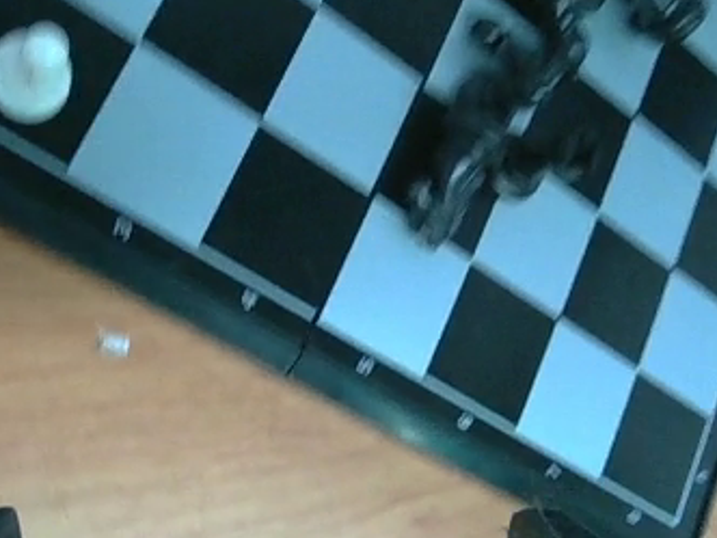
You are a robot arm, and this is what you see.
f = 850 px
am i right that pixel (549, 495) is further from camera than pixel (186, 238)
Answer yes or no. Yes.
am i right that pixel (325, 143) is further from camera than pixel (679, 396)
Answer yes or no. No.
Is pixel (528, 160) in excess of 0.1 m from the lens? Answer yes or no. Yes.
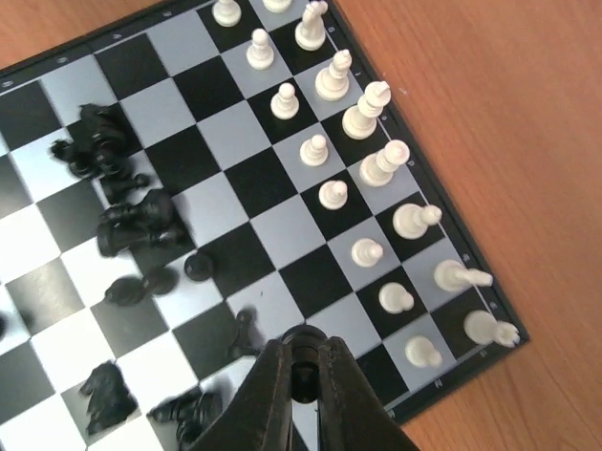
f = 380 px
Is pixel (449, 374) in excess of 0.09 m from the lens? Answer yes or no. Yes.
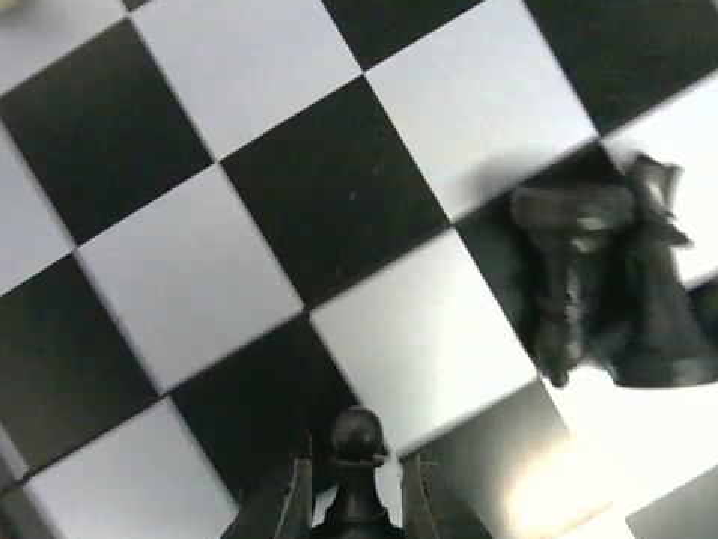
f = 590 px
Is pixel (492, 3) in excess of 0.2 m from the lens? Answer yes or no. No.
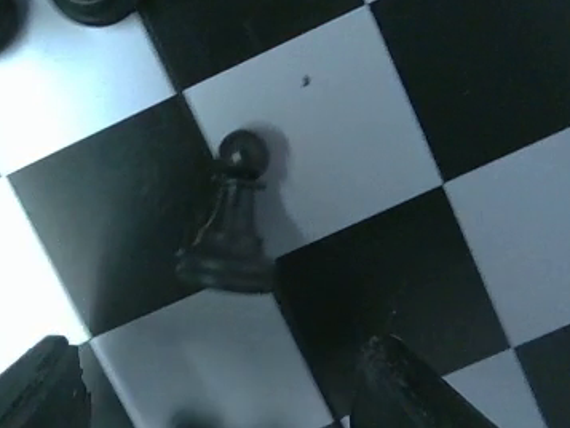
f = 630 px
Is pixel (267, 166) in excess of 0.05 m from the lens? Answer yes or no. Yes.
